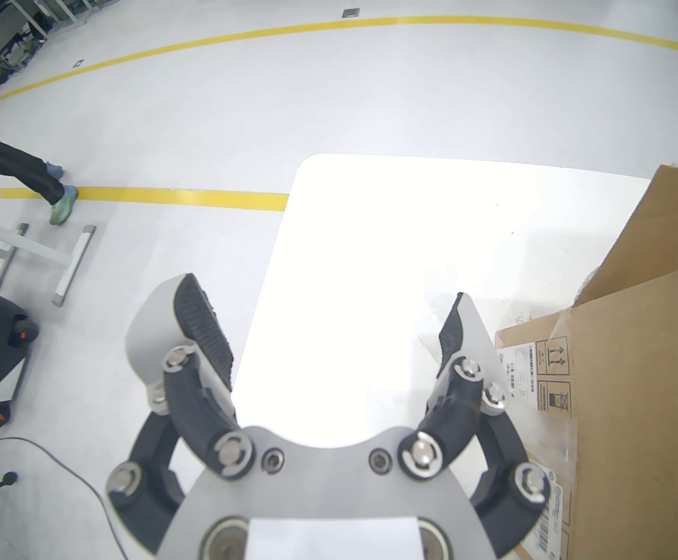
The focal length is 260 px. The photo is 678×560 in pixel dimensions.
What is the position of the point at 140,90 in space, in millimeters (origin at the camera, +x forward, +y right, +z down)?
(1744, -1403, -1418)

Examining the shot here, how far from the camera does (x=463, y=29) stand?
1439 mm

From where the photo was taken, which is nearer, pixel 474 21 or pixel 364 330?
pixel 364 330

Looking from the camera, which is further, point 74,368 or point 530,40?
point 530,40

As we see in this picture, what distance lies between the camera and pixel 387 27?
1.540 m

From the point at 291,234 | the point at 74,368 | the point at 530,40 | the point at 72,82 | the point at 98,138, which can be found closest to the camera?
the point at 291,234

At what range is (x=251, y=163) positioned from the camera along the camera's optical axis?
134.4 cm

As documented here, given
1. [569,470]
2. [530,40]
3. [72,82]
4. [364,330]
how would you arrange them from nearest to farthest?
1. [569,470]
2. [364,330]
3. [530,40]
4. [72,82]

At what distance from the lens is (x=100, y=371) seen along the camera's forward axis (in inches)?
43.65

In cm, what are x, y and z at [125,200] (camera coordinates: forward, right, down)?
(140.9, -118.1, -47.8)

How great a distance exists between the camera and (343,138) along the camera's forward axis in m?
1.303

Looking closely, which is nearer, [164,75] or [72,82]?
[164,75]

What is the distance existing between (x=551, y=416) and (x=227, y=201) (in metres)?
1.406

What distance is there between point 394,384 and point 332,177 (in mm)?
379

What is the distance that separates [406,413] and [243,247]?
1046mm

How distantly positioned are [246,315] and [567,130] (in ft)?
5.747

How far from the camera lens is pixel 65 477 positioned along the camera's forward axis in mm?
974

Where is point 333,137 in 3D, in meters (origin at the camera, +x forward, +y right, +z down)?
(1.316, 0.020, -0.763)

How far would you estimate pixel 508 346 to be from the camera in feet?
1.026

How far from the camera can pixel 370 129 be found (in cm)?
129.6

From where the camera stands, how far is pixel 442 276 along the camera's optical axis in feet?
1.292

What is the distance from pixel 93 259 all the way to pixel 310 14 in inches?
86.24

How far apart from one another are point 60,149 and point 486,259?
2.758 meters
